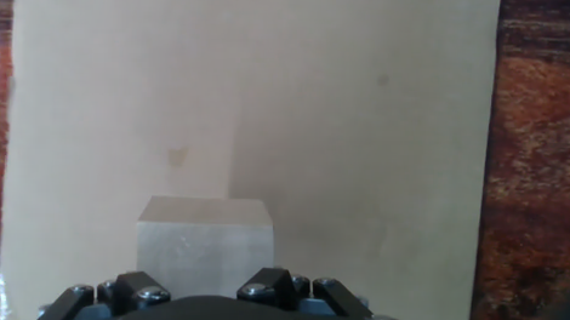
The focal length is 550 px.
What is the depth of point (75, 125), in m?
0.335
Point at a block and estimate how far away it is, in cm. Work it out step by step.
Position in the image: (205, 238)
Edge pixels: (137, 247), (273, 247)
Size in the image = 273 − 137 = 136 px
True size ≈ 4.5 cm
Distance = focal length × true size / size in the image = 550 × 4.5 / 136 = 18.2 cm
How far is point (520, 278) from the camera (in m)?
0.338
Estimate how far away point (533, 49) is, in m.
0.334
